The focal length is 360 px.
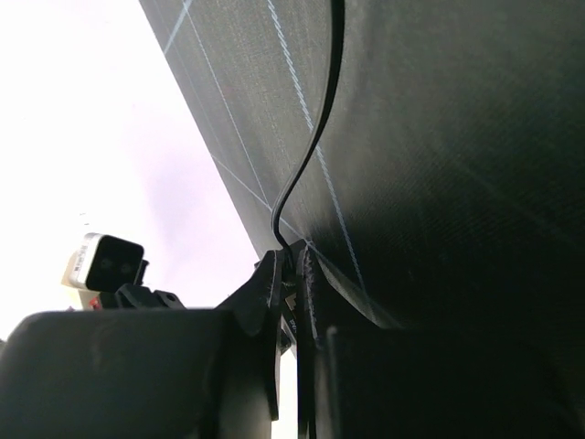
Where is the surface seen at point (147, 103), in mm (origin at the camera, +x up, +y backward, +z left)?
(131, -404, 166)

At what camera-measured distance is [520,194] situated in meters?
0.042

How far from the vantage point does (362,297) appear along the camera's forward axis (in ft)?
0.404

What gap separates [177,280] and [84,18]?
319mm

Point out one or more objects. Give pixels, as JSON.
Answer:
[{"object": "plug", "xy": [291, 297]}, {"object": "thin black cable", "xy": [315, 137]}]

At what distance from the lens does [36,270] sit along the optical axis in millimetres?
421

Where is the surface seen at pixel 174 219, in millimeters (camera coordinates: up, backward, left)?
(0, -459, 154)

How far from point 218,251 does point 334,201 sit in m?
0.413

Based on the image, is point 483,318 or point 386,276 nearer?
point 483,318

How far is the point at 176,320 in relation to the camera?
0.120ft

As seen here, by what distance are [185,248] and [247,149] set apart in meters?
0.326

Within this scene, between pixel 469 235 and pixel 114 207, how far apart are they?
44.7 cm

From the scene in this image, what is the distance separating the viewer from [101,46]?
372 mm

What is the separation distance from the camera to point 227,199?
473 millimetres

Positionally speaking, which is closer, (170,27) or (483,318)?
(483,318)

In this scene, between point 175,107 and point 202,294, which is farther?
point 202,294

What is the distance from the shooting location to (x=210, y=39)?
14.5 cm

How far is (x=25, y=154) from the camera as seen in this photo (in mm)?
380
